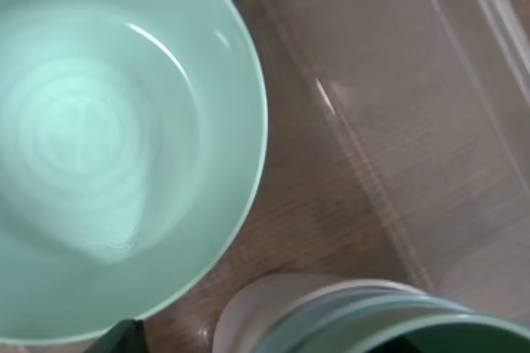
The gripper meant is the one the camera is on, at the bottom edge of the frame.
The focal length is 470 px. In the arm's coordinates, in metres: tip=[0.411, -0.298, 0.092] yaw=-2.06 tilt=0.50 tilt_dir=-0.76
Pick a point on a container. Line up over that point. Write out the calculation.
Container: pixel (421, 132)
Where the gripper would land: (221, 264)
Error right in the picture ≈ 0.088 m
Error up in the picture ≈ 0.057 m
Picture right, in the arm's axes = (cos(yaw), sin(yaw)) = (cos(-2.06), sin(-2.06)) = (-0.470, -0.883)
Picture up, in the arm's axes = (-sin(yaw), cos(yaw)) = (0.883, -0.470)
Move = error right · picture right + error up · picture up = 0.088 · (-0.470, -0.883) + 0.057 · (0.883, -0.470) = (0.009, -0.104) m
New position = tip + move = (0.411, -0.298) + (0.009, -0.104) = (0.420, -0.402) m
Distance to move = √(0.009² + (-0.104)²) = 0.104 m
Lined up already (within 0.02 m)? 0.104 ≥ 0.02, so no
